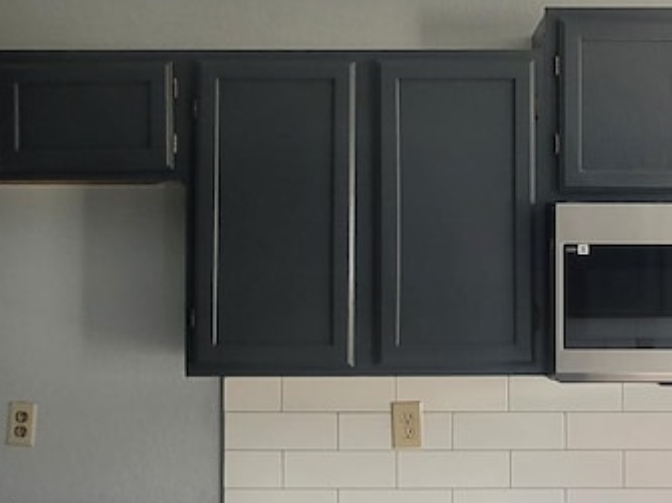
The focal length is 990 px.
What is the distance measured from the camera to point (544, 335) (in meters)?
2.08

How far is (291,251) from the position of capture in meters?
2.13

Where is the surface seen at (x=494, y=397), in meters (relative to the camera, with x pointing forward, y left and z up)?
(2.39, -0.38, -0.36)

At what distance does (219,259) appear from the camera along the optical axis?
2.14m

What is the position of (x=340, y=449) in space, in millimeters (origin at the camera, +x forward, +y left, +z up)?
(2432, -12, -481)

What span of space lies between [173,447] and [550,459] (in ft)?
3.01

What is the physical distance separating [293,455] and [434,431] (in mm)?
345

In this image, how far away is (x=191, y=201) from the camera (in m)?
2.15

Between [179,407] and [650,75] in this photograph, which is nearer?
[650,75]

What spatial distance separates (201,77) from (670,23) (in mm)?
1012

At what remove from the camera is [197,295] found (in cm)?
215

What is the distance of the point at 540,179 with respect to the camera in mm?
2091

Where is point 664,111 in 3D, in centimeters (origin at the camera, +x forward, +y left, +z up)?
(204, -70, 30)

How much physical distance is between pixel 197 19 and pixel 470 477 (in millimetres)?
1303

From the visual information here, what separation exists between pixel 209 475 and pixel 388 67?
3.57ft

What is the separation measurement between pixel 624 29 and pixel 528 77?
229 millimetres

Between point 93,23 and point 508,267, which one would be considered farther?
point 93,23

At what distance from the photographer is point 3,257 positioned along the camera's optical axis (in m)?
2.52

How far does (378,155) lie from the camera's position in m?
2.12

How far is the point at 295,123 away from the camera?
2.14 meters

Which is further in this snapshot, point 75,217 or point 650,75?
point 75,217
